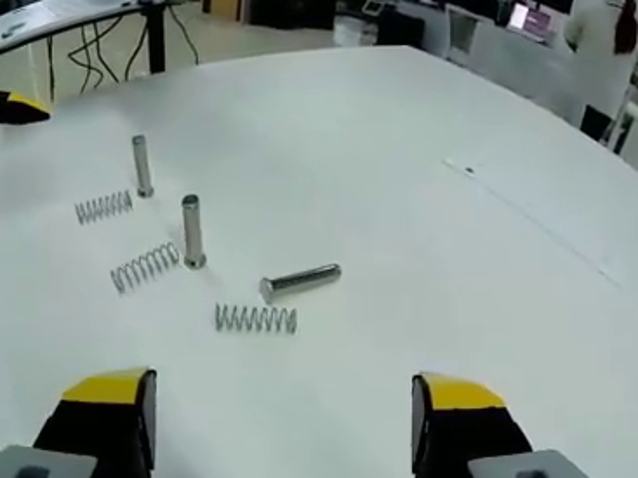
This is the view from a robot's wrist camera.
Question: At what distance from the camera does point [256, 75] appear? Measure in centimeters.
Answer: 59.1 centimeters

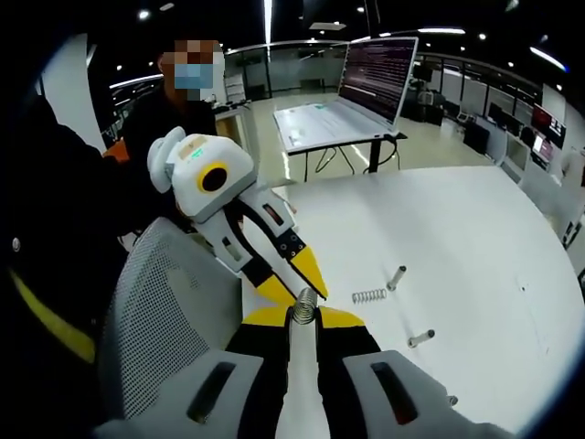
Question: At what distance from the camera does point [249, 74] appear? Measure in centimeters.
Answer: 415.1 centimeters

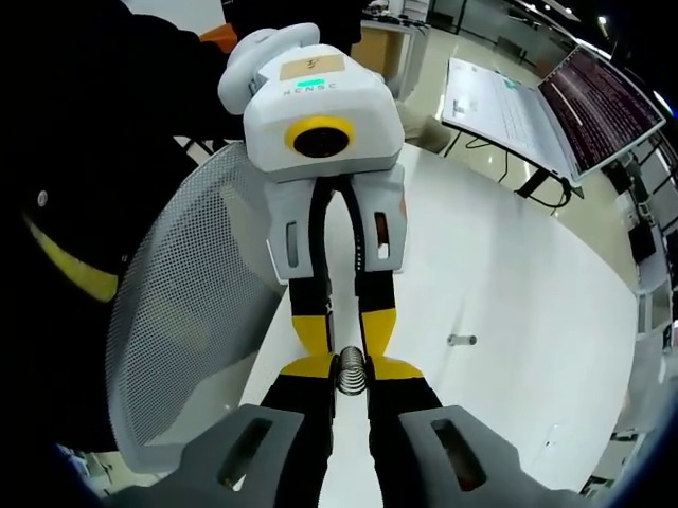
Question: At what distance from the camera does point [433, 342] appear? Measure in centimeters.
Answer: 27.2 centimeters

